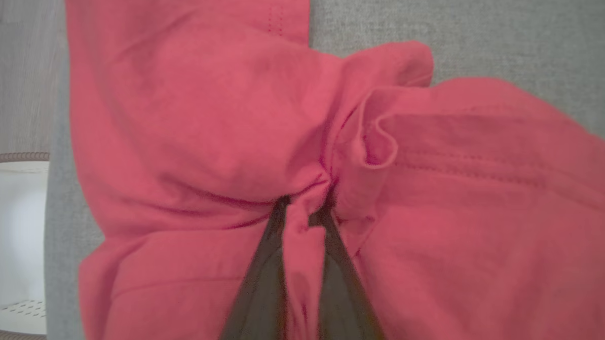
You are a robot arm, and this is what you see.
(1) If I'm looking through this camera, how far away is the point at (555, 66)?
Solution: 99 millimeters or so.
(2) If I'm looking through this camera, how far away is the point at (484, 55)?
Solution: 100 millimeters or so.
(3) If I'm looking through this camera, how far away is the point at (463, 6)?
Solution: 103 millimeters or so.
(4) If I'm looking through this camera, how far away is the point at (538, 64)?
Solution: 99 millimeters or so.
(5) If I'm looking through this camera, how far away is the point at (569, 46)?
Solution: 101 millimeters or so.
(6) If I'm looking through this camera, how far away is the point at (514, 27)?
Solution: 102 millimeters or so.
